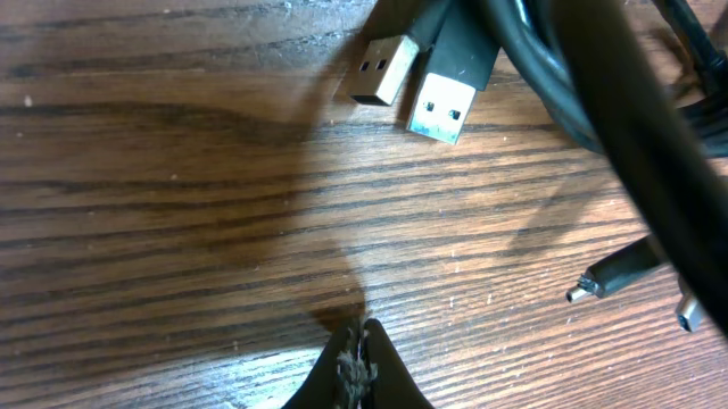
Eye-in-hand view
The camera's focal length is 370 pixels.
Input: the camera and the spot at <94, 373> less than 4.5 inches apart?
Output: Yes.
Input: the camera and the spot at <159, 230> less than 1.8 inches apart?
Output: No.
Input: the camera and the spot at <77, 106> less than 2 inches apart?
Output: No.
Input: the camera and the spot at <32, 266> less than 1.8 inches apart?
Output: No.
